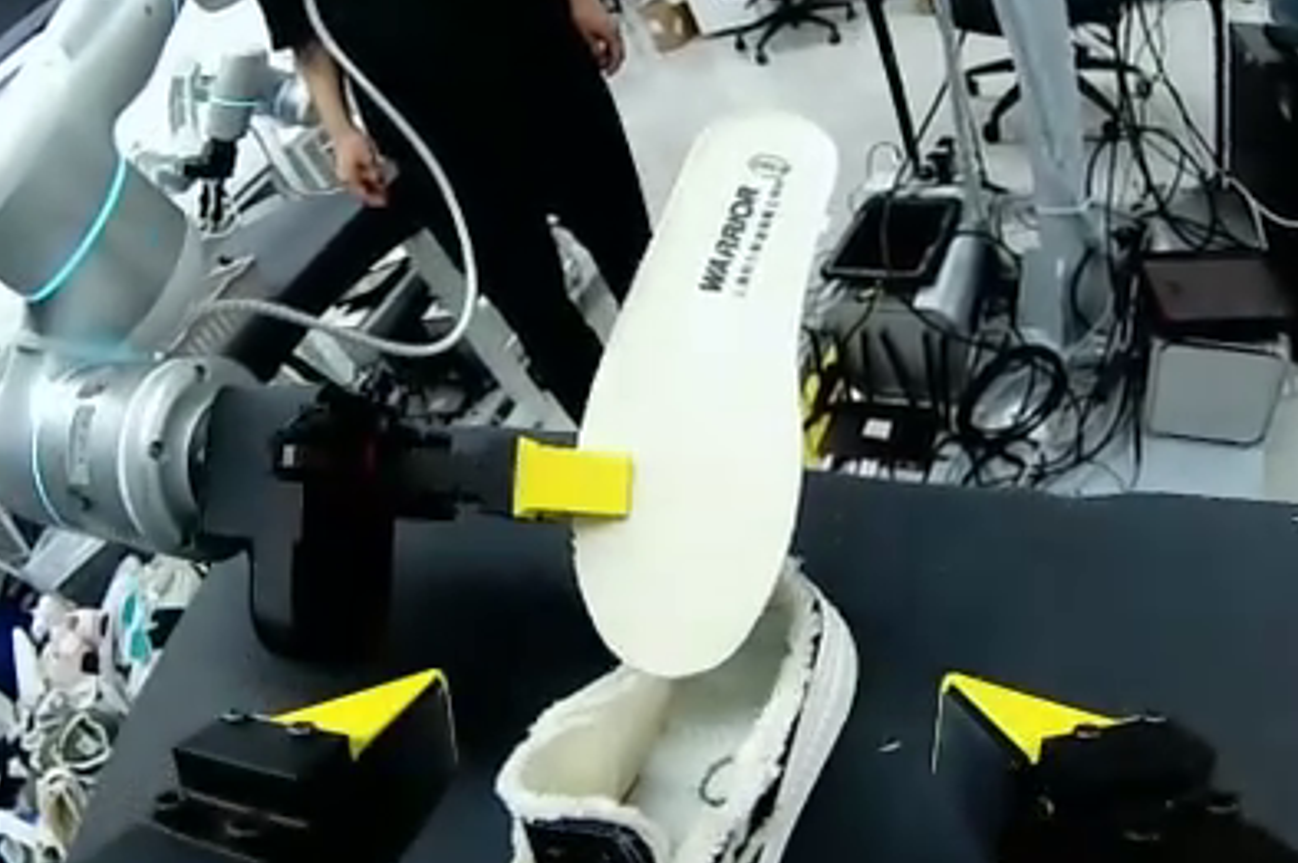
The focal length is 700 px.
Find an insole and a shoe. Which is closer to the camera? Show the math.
Insole: pixel (696, 393), depth ≈ 24.4 cm
Shoe: pixel (650, 788), depth ≈ 27.7 cm
Depths: 24.4 < 27.7
Answer: insole
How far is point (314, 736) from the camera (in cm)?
7.1
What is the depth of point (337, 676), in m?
0.403
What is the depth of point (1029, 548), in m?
0.292
